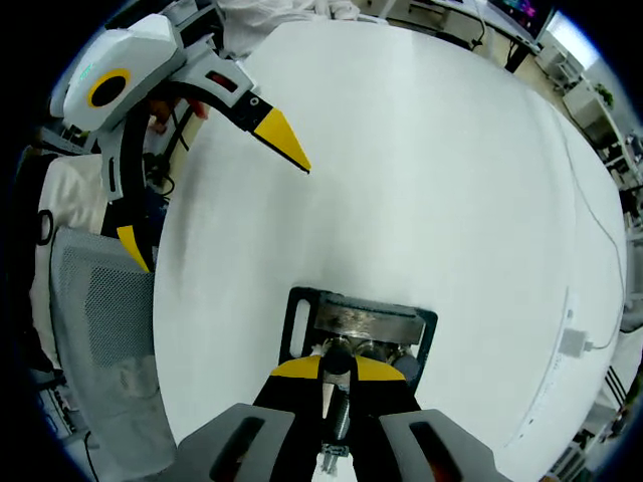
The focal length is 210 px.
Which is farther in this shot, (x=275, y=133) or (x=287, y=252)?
(x=287, y=252)

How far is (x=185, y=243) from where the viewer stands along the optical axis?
195 mm

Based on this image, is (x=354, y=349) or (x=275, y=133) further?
(x=354, y=349)

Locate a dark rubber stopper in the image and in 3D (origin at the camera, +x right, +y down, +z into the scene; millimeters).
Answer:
[338,358], at (3, 62, 117)

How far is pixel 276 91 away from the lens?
0.205 meters

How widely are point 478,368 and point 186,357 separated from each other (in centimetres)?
33.7

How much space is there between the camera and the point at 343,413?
142 millimetres

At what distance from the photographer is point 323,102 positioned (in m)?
0.200

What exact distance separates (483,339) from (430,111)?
269mm

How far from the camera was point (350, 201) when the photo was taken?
190mm

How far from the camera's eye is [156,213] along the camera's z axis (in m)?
0.247

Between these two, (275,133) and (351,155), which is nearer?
(275,133)

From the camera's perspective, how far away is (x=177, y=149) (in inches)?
39.56

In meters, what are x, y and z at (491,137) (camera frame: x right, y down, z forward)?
(0.209, -0.157, 0.189)

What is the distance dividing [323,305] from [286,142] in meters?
0.109

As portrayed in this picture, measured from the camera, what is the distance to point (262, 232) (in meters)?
0.192

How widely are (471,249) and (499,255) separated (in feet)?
0.139

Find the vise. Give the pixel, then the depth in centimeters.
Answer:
[368,322], 14.0 centimeters

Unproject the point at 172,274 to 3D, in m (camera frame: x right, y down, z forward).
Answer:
(-0.185, 0.022, 0.194)
